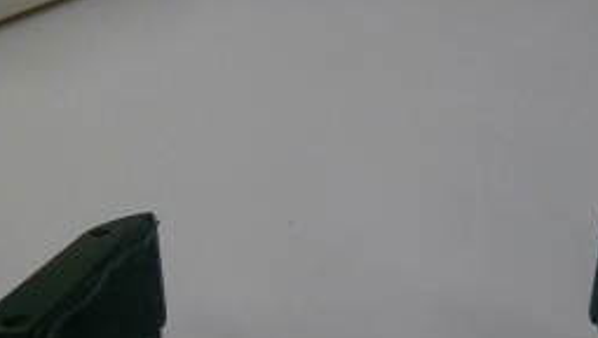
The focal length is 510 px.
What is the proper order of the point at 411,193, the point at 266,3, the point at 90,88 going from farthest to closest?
the point at 266,3
the point at 90,88
the point at 411,193

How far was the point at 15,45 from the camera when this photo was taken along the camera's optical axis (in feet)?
1.078

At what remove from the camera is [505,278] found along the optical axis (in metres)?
0.161

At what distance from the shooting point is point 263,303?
160 mm

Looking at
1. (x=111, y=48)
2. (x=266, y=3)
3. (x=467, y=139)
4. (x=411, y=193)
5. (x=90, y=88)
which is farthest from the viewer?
(x=266, y=3)

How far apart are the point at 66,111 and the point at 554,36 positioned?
0.905ft

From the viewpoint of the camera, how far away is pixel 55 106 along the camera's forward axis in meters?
0.267

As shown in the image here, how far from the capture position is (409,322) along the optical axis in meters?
0.151

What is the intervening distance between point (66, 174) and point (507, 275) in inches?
7.03

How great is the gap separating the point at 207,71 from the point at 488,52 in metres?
0.159

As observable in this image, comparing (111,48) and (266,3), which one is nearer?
(111,48)

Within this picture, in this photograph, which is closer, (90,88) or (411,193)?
(411,193)

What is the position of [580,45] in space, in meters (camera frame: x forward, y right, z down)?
(0.290, 0.164, -0.072)

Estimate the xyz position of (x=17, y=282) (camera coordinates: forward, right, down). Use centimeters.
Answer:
(17.3, -9.3, 3.8)

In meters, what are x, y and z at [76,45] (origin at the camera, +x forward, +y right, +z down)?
(0.324, -0.135, -0.074)

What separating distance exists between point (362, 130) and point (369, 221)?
0.060m

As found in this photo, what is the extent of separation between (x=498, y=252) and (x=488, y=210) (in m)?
0.022

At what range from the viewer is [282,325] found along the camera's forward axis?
153 millimetres

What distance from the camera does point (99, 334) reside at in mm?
71

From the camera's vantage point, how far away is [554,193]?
192 millimetres

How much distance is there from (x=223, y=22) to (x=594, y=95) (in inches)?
8.85

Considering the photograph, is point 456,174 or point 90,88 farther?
point 90,88

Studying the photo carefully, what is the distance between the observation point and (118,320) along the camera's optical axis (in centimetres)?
7.6
